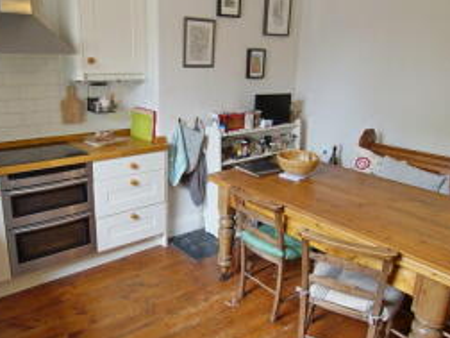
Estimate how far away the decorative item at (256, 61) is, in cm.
344.2
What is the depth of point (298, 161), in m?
2.62
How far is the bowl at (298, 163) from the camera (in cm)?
268.0
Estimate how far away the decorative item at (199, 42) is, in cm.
307.8
